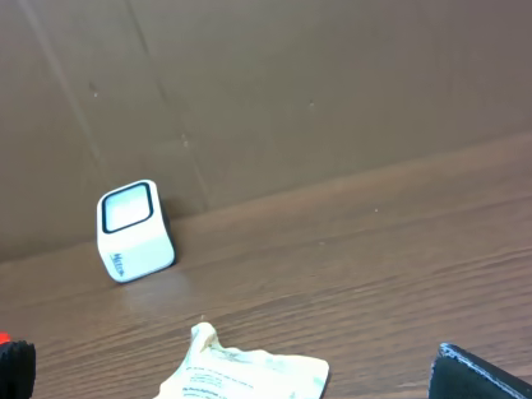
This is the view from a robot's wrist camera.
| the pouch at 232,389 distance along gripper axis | 6 in |
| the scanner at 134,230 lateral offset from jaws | Left: 5 in |
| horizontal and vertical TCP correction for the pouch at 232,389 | Right: 0 in, then down: 6 in |
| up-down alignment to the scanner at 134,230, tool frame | Down: 6 in |
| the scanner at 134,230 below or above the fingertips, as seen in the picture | Above |
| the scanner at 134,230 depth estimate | 21 in |
